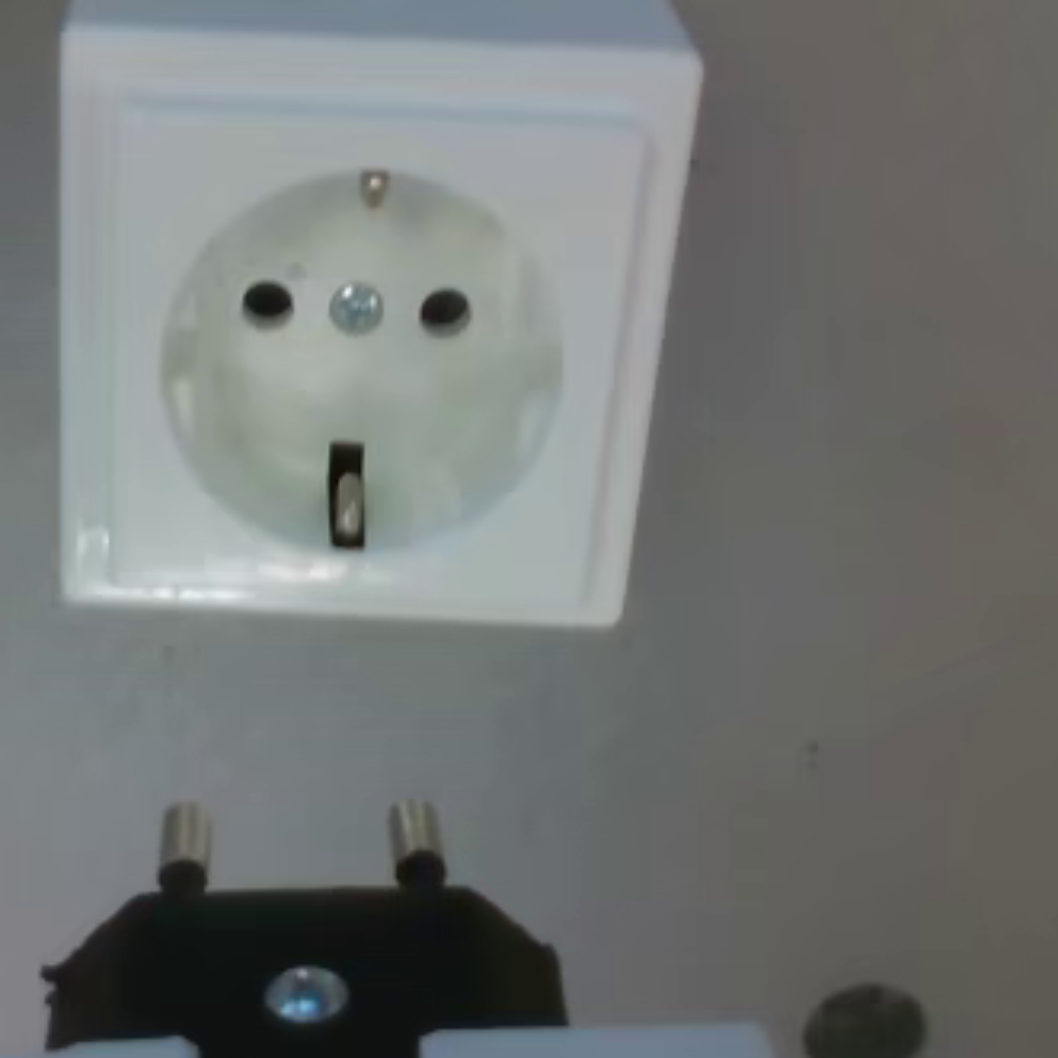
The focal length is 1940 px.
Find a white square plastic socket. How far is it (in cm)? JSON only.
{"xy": [372, 177], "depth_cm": 18.3}
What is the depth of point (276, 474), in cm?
21.0
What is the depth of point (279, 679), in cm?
26.5
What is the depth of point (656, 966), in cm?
28.6
